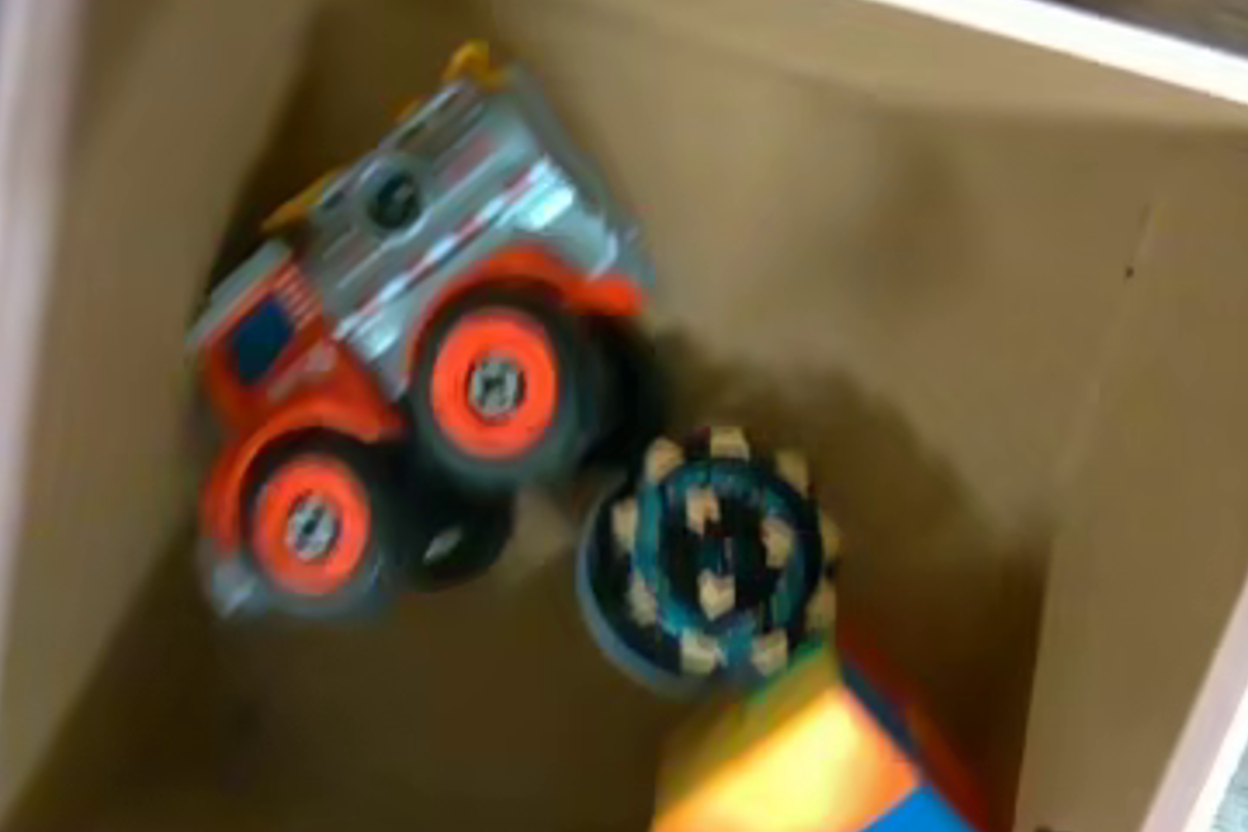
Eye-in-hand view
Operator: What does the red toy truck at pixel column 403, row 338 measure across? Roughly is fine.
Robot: Approximately 10 centimetres.
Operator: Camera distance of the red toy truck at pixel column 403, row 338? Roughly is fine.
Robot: Approximately 20 centimetres.
